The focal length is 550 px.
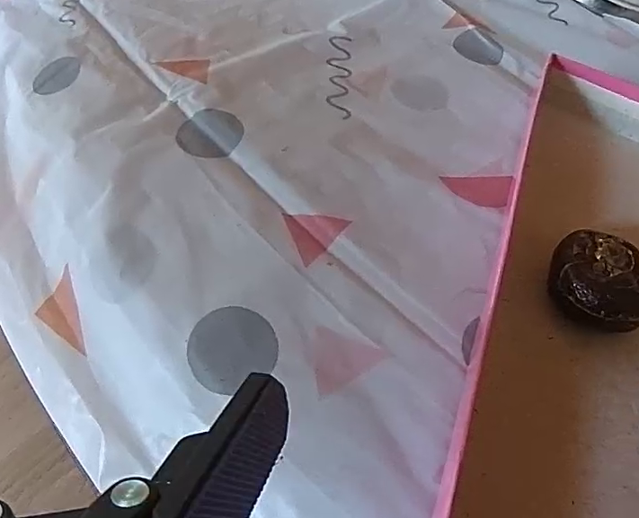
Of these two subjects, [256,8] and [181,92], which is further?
[256,8]

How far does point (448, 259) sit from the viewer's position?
20.5 centimetres

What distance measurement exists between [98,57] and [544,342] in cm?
25.0

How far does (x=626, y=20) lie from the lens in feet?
1.12

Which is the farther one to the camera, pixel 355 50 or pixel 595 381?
pixel 355 50

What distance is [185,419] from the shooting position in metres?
0.17

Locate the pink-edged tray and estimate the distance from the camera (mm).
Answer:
[473, 394], 142 mm

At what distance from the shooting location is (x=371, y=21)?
0.986ft

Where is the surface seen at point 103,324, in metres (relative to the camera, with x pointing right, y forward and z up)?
(-0.079, 0.189, -0.024)

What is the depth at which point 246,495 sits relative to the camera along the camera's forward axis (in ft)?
0.32

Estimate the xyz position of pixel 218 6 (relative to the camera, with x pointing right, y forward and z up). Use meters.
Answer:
(-0.066, 0.299, 0.144)

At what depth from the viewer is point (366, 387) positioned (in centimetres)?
17.3

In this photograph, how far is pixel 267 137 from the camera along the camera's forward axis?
0.23 meters

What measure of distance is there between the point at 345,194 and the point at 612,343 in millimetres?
120

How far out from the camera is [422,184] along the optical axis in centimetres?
22.8

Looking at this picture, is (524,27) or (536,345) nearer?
(536,345)

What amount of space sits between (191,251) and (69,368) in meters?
0.07

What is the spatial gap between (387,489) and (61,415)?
0.12 meters

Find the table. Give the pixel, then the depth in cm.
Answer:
(158, 71), 25.6 cm
